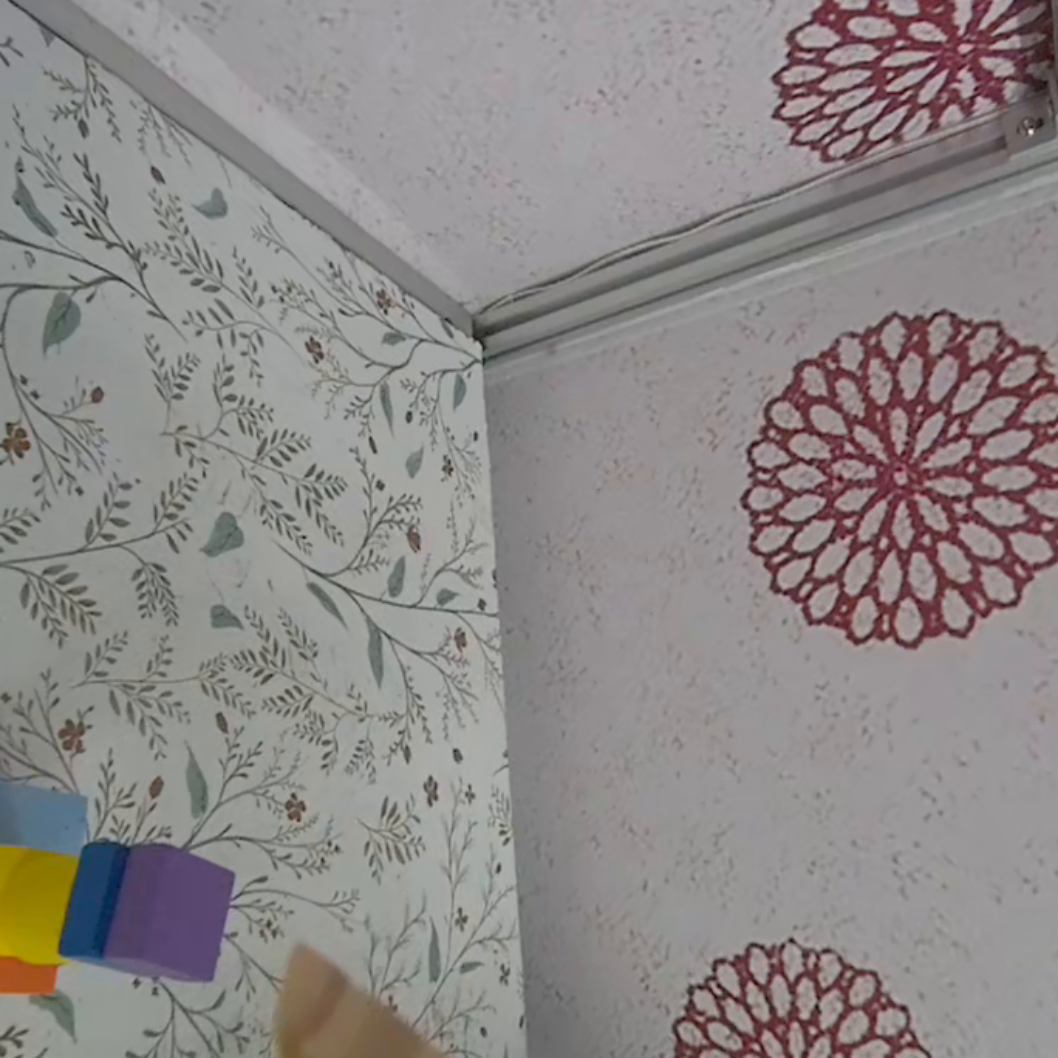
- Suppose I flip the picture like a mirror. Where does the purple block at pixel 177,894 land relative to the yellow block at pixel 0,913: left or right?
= left
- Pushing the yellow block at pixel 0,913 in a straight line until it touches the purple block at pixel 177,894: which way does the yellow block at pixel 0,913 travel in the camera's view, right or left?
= right
